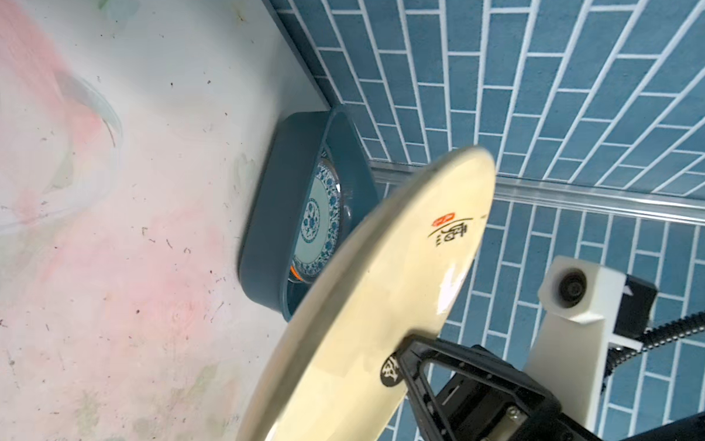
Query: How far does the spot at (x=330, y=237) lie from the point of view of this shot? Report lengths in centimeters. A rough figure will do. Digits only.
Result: 58
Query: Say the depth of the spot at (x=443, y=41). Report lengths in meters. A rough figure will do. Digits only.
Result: 0.46
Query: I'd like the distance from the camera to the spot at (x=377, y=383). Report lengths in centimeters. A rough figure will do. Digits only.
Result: 19
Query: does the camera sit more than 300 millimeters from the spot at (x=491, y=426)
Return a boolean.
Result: false
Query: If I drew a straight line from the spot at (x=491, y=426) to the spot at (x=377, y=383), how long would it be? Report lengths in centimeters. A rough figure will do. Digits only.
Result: 6
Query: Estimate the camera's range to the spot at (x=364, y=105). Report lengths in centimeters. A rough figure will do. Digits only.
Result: 64
